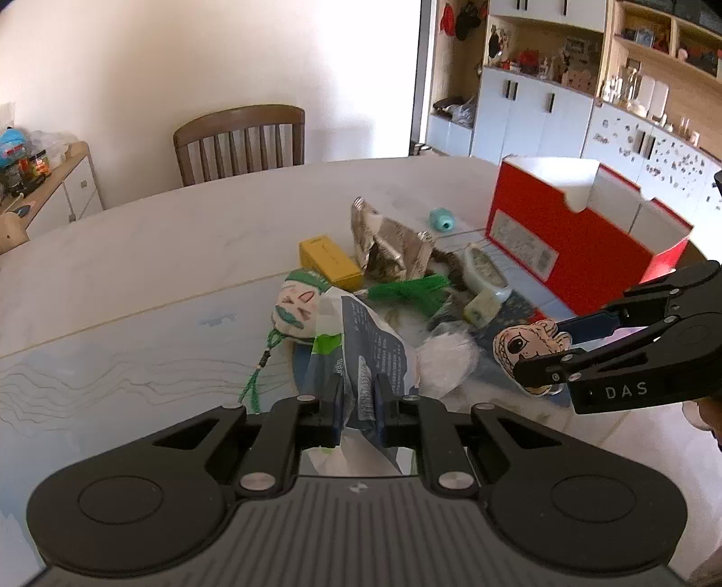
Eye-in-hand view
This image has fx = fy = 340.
Give the position of the foil wrapper in the camera frame (x right, y down, z forward), in centimeters.
(3.1, -4.4, 30.2)
